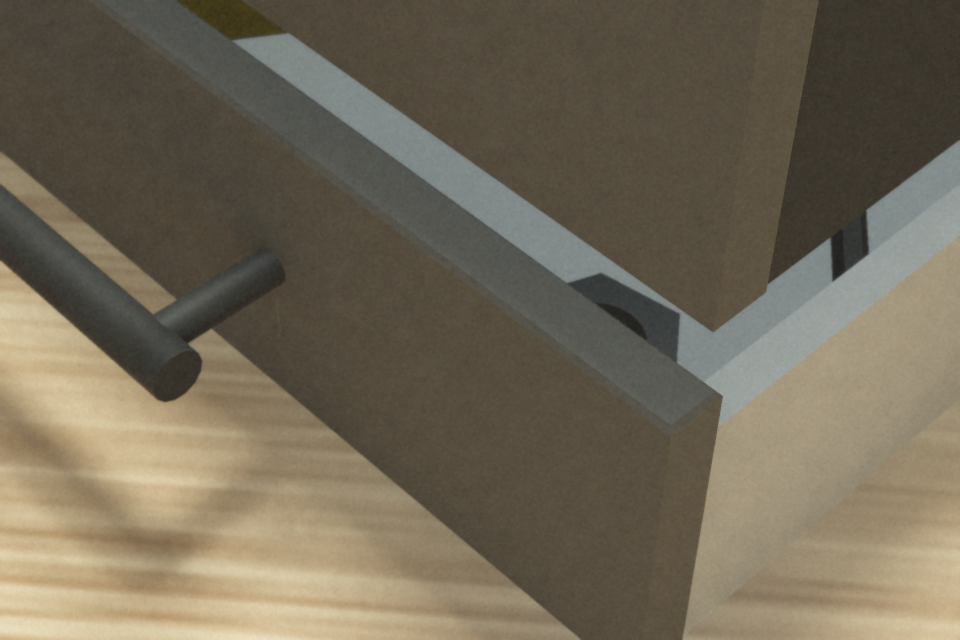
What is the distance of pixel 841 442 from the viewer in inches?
14.20

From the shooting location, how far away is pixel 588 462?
0.319 meters

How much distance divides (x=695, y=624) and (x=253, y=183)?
0.113 meters

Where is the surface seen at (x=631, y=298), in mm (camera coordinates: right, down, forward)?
(30, -4, 387)

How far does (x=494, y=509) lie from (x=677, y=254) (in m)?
0.084

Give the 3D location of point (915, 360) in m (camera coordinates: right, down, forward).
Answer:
(0.081, 0.007, 0.365)

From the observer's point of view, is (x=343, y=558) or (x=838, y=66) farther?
(x=343, y=558)

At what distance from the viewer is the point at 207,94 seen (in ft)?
1.156

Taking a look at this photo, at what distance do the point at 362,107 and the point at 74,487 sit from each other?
0.114m

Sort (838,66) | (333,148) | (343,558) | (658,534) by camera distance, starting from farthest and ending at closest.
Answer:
(343,558), (333,148), (658,534), (838,66)

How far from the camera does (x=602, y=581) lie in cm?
33.6

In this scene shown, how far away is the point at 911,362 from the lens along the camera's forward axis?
36.4cm

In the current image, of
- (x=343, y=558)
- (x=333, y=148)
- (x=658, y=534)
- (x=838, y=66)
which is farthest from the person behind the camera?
(x=343, y=558)

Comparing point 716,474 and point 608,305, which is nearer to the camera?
point 716,474

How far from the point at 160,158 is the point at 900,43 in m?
0.155

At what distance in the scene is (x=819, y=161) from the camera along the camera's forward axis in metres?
0.287

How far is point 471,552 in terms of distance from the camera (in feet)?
1.262

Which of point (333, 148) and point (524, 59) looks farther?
point (333, 148)

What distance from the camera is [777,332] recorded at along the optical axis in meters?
0.329

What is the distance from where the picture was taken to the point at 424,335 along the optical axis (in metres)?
0.338

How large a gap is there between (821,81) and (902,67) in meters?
0.023

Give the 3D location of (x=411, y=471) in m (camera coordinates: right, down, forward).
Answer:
(-0.013, 0.028, 0.369)

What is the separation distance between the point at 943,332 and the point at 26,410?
7.28 inches
